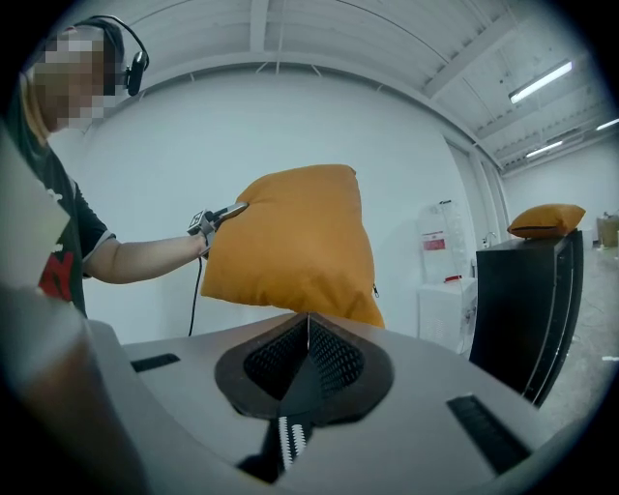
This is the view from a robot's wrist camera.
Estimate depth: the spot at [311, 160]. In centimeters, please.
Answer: Roughly 74.7 cm.
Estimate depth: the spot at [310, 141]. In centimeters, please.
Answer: Roughly 76.3 cm.
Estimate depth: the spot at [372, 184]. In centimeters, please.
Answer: Roughly 82.0 cm.
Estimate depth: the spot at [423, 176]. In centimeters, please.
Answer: Roughly 94.8 cm.
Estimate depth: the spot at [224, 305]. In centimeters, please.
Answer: Roughly 57.0 cm.
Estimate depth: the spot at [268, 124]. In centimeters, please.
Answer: Roughly 71.4 cm.
